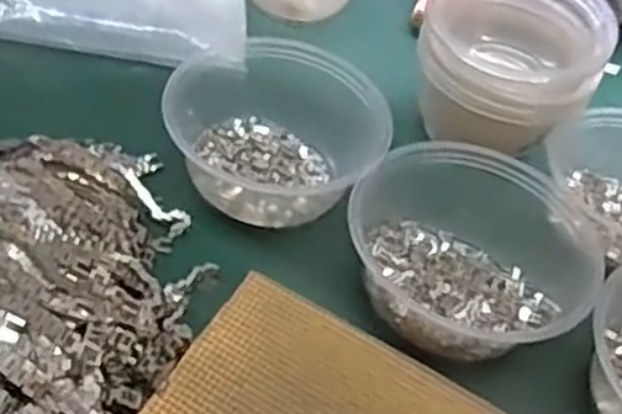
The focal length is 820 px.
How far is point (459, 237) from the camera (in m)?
0.446
